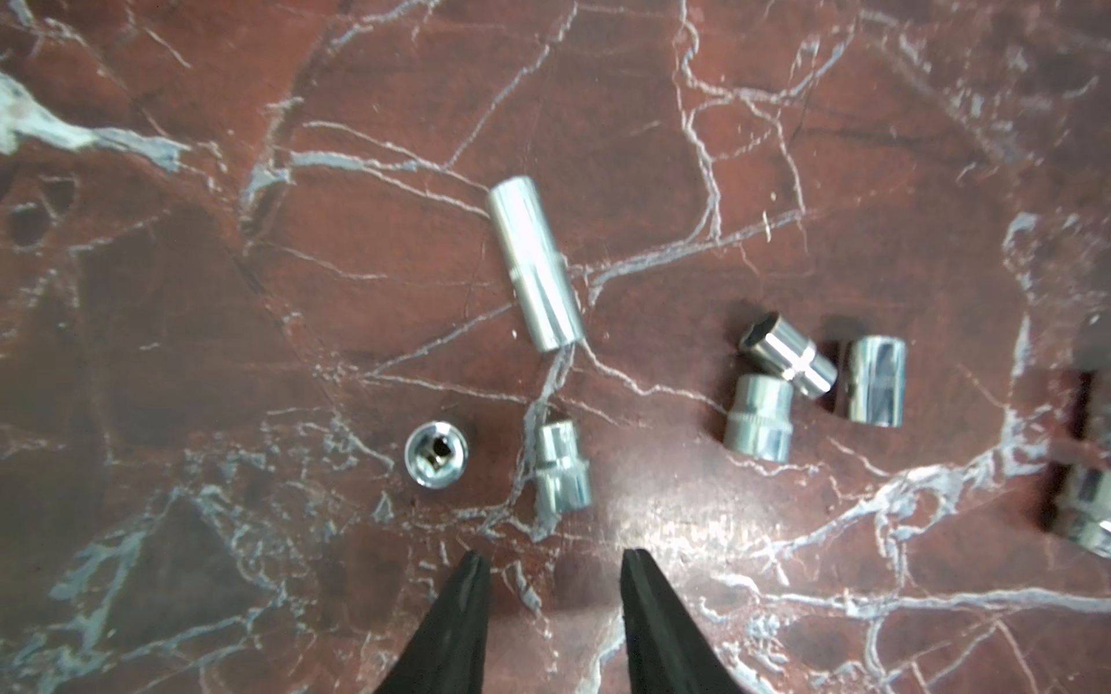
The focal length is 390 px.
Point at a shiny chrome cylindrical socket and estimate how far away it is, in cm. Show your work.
Location: (534, 261)
Edges: (507, 180), (564, 346)
Apparent size = √((564 - 507)² + (346 - 180)²) = 176 px
Physical size ≈ 4.8 cm
Distance from the camera = focal length × physical size / apparent size = 390 × 4.8 / 176 = 10.6 cm
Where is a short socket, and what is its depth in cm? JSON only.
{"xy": [758, 423], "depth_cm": 11.6}
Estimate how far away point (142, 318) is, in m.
0.12
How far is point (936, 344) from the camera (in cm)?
13.7
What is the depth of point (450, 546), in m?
0.12
